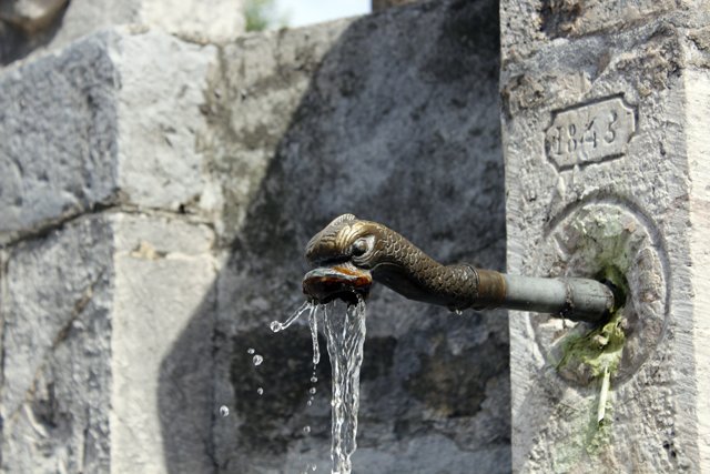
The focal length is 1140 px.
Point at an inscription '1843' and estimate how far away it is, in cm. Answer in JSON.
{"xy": [590, 133], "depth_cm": 107.0}
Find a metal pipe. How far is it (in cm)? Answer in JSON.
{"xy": [432, 279], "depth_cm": 96.2}
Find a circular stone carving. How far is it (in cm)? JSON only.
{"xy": [599, 258], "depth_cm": 106.8}
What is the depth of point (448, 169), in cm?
141.3
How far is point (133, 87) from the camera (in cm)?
147.2
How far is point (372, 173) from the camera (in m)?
1.464
